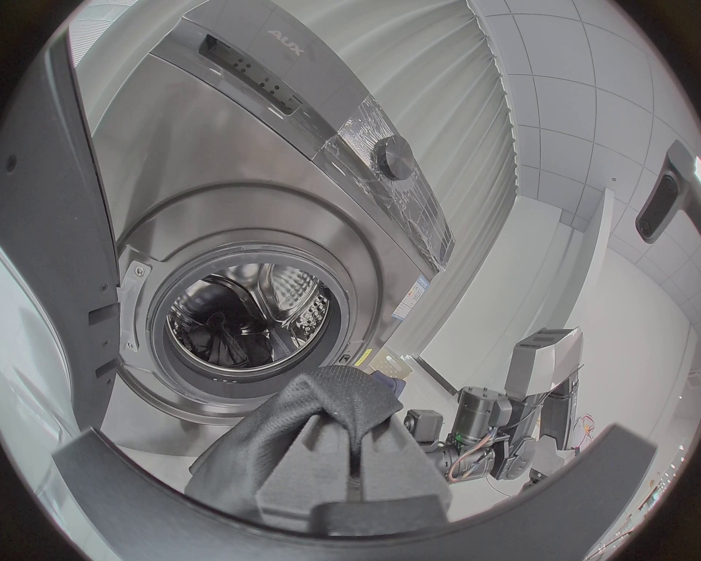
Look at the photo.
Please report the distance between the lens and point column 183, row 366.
About 0.244 m.

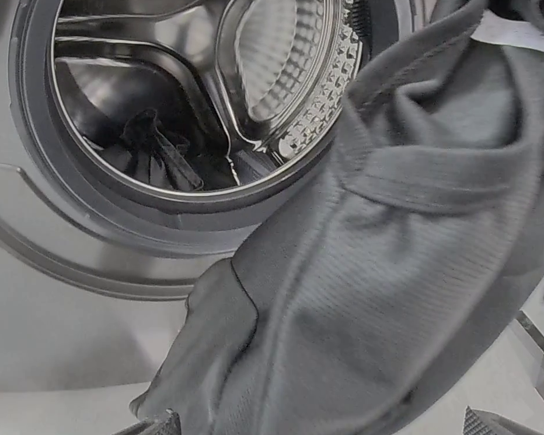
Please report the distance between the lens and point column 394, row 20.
About 0.226 m.

